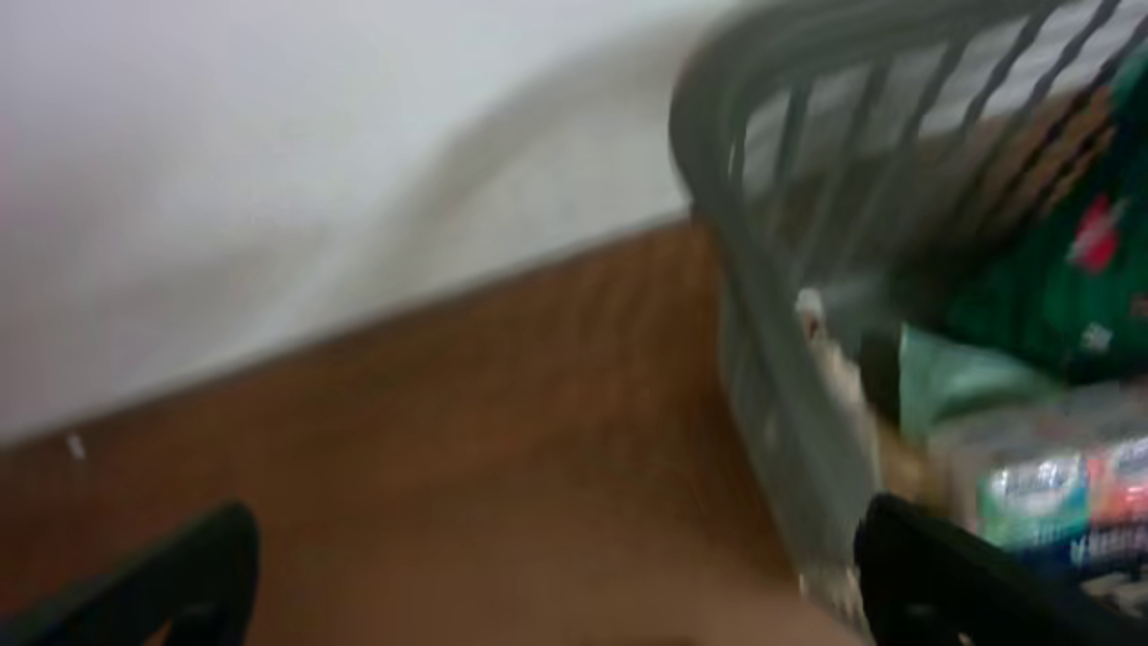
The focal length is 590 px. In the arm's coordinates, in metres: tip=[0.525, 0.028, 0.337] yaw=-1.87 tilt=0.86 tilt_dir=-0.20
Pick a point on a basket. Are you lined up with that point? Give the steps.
Basket: pixel (887, 126)
Going straight down, the gripper lands at: (630, 558)
Offset right in the image ≈ 0.138 m
Offset up in the image ≈ 0.196 m
Image right, in the arm's axes = (cos(yaw), sin(yaw)) = (cos(-1.87), sin(-1.87)) = (-0.295, -0.956)
Image up, in the arm's axes = (-sin(yaw), cos(yaw)) = (0.956, -0.295)
Move = offset right × image right + offset up × image up = 0.138 × (-0.295, -0.956) + 0.196 × (0.956, -0.295) = (0.147, -0.190) m
New position = tip + move = (0.525, 0.028) + (0.147, -0.190) = (0.672, -0.162) m
Length of the move = √(0.147² + (-0.190)²) = 0.240 m
Lined up (within 0.02 m)? 0.240 ≥ 0.02, so no
